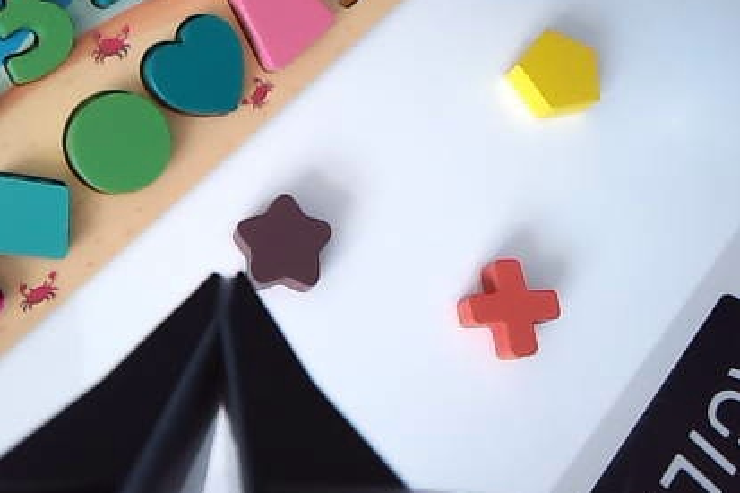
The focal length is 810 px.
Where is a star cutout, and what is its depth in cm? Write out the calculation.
Position in the image: (282, 241)
Edges: (263, 213), (312, 286)
Apparent size = √((312 − 263)² + (286 − 213)²) = 88 px
True size ≈ 3.0 cm
Distance from the camera = focal length × true size / apparent size = 810 × 3.0 / 88 = 27.6 cm
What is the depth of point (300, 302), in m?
0.279
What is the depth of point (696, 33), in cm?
35.7
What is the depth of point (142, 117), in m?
0.267
